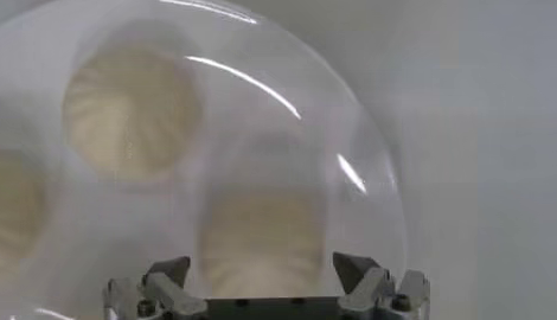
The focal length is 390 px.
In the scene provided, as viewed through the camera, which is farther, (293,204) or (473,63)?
(473,63)

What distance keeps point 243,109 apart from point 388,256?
139mm

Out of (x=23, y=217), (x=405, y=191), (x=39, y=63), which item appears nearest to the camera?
(x=23, y=217)

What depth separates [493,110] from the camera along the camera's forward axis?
31.0 centimetres

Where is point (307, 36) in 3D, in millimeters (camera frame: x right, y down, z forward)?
(21, -90, 293)

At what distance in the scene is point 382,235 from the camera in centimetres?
26.6

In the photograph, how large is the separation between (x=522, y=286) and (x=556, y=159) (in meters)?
0.101

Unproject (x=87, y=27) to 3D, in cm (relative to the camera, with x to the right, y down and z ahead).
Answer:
(-12.1, -8.4, 24.3)

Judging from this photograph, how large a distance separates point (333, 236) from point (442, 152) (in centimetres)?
10.6

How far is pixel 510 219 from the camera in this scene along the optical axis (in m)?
0.297

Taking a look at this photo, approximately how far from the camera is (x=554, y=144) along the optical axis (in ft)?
1.030

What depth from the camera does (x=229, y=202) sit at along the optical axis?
260 millimetres

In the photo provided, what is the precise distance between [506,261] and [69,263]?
0.305m

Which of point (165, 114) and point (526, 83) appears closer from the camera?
point (165, 114)

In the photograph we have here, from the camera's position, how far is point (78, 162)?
0.246 metres

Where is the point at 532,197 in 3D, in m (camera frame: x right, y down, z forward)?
(0.190, 0.028, 0.303)

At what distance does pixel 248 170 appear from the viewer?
266 mm

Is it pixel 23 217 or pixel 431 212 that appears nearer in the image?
pixel 23 217

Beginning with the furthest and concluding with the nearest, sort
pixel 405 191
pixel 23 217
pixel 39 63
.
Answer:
pixel 405 191 → pixel 39 63 → pixel 23 217

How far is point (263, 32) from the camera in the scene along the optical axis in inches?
10.33

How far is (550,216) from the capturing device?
0.303 m

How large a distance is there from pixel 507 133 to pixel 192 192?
0.241 metres

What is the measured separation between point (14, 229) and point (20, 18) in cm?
12.7
